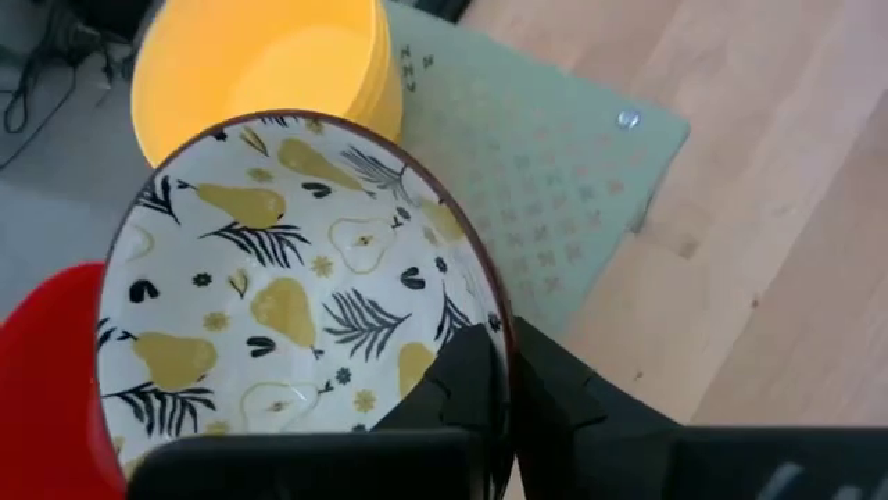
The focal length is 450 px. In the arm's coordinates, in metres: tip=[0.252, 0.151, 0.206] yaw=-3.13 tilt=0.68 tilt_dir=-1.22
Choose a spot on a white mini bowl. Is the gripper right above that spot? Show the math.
White mini bowl: at (278, 290)
Where the gripper would land: (545, 367)
Offset right in the image ≈ -0.074 m
Offset up in the image ≈ 0.018 m
Image right, in the arm's axes = (cos(yaw), sin(yaw)) = (cos(-3.13), sin(-3.13)) = (-1.000, -0.012)
Image up, in the arm's axes = (-sin(yaw), cos(yaw)) = (0.012, -1.000)
Move = offset right × image right + offset up × image up = -0.074 × (-1.000, -0.012) + 0.018 × (0.012, -1.000) = (0.074, -0.017) m
Target = tip + move = (0.252, 0.151) + (0.074, -0.017) = (0.326, 0.134) m
Length of the move = √(0.074² + (-0.017)²) = 0.076 m
Lined up (within 0.02 m)? 0.076 ≥ 0.02, so no
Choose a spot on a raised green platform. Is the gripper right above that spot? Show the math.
Raised green platform: at (547, 153)
Where the gripper would land: (545, 367)
Offset right in the image ≈ 0.016 m
Offset up in the image ≈ 0.084 m
Image right, in the arm's axes = (cos(yaw), sin(yaw)) = (cos(-3.13), sin(-3.13)) = (-1.000, -0.012)
Image up, in the arm's axes = (-sin(yaw), cos(yaw)) = (0.012, -1.000)
Move = offset right × image right + offset up × image up = 0.016 × (-1.000, -0.012) + 0.084 × (0.012, -1.000) = (-0.015, -0.084) m
Target = tip + move = (0.252, 0.151) + (-0.015, -0.084) = (0.237, 0.067) m
Length of the move = √((-0.015)² + (-0.084)²) = 0.085 m
Lined up (within 0.02 m)? 0.085 ≥ 0.02, so no
